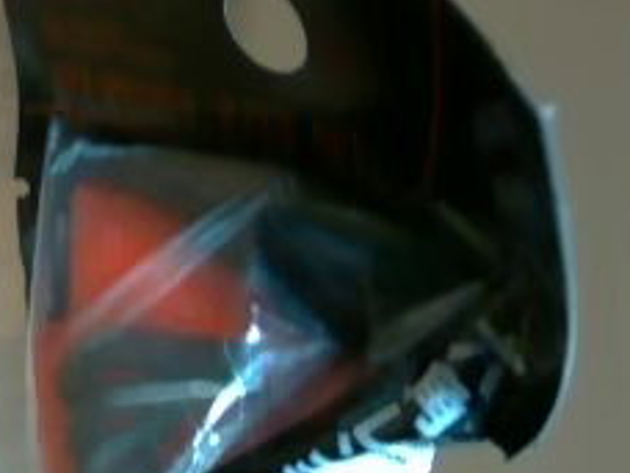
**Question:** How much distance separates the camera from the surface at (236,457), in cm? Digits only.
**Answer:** 9.8

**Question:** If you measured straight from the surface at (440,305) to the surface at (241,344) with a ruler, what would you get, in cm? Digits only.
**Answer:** 2.4

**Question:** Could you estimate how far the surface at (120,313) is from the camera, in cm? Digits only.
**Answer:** 9.8

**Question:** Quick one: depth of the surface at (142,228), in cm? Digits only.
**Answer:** 10.1

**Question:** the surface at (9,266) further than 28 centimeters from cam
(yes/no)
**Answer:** Yes

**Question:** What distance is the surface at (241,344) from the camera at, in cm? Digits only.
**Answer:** 10.0

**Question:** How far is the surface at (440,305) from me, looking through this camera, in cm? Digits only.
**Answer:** 10.8

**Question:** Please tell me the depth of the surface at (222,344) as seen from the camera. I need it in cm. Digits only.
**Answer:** 10.0

